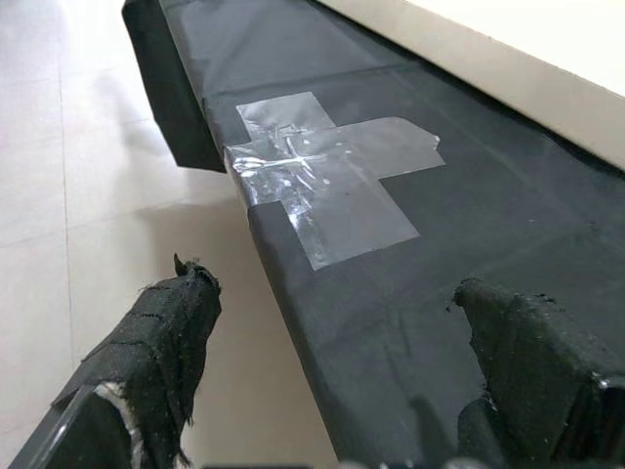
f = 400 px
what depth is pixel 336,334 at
0.154 metres.
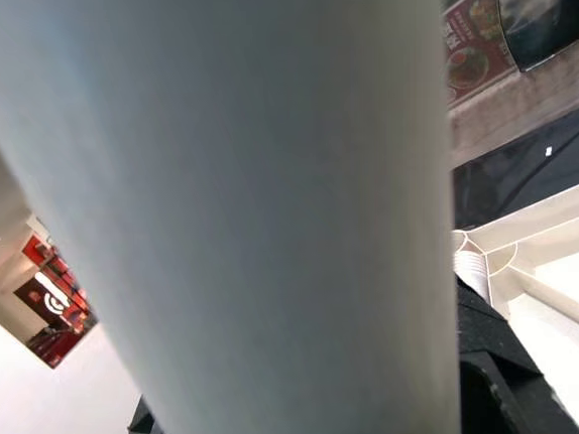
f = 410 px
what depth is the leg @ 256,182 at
0.047 metres.
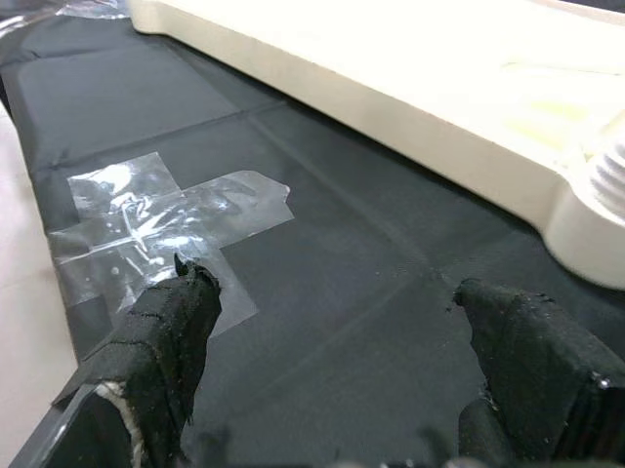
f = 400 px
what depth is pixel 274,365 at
0.157 metres.
